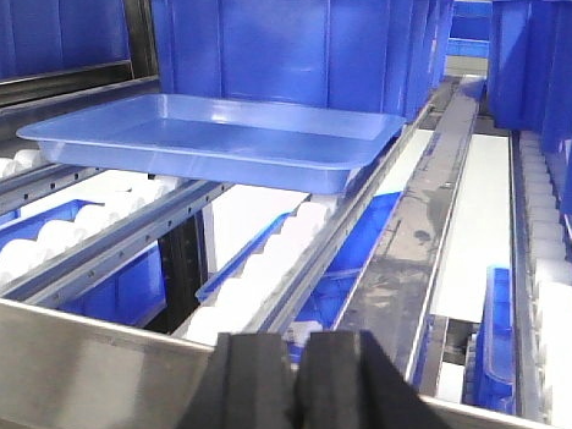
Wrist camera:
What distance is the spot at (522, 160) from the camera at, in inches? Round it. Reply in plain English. The camera is separated from the spot at (522, 160) by 26 in.
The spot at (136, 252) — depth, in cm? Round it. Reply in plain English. The range from the camera to the spot at (136, 252) is 48 cm.
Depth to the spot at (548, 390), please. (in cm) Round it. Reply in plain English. Seen from the camera, the spot at (548, 390) lies at a depth of 28 cm.
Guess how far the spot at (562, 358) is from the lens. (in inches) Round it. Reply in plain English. The spot at (562, 358) is at a depth of 12 in.
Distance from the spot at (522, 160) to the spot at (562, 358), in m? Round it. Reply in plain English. The 3D distance between the spot at (562, 358) and the spot at (522, 160) comes to 0.40 m.
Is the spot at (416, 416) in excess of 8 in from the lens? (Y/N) N
